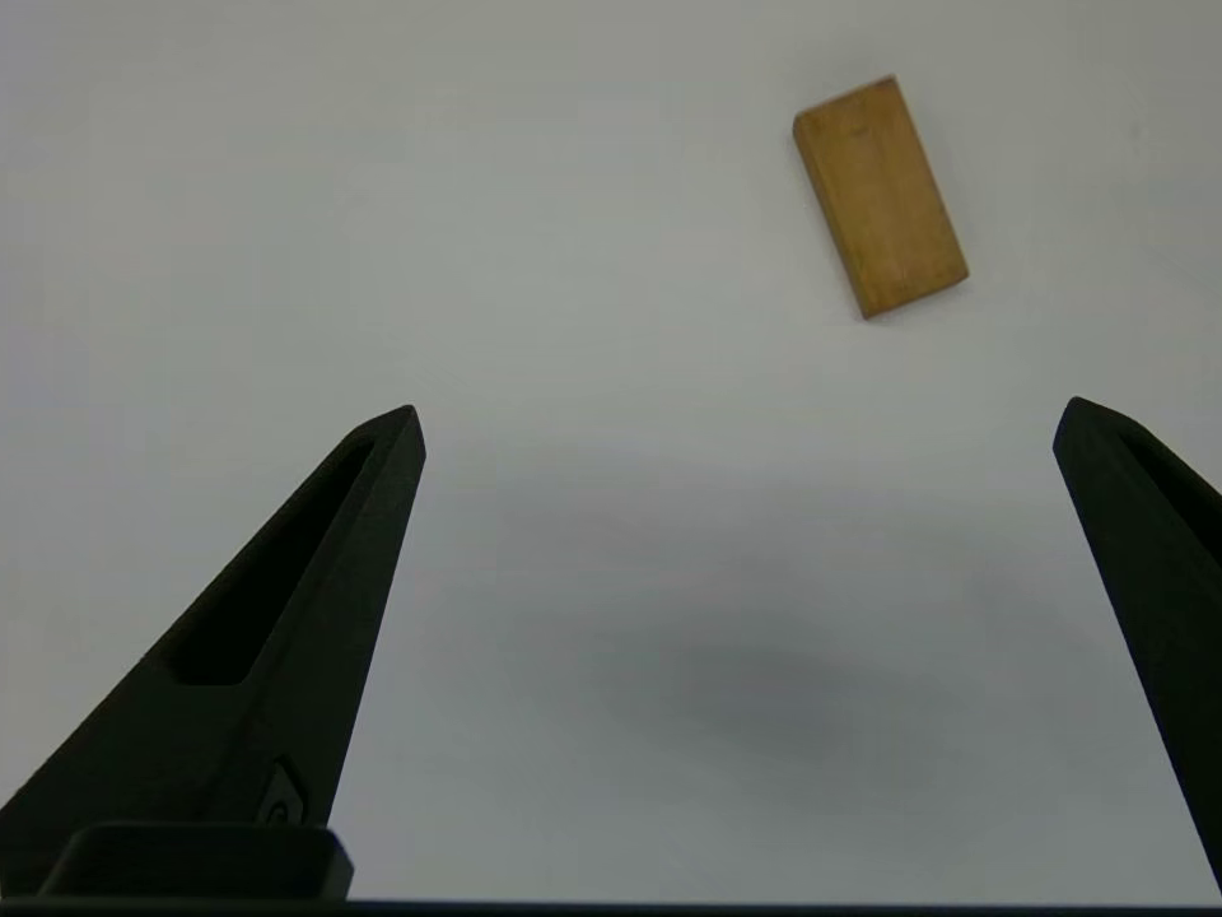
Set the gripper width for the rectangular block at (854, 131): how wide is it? About 3 cm.
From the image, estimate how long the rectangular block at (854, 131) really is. About 6 cm.
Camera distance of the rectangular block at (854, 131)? About 24 cm.
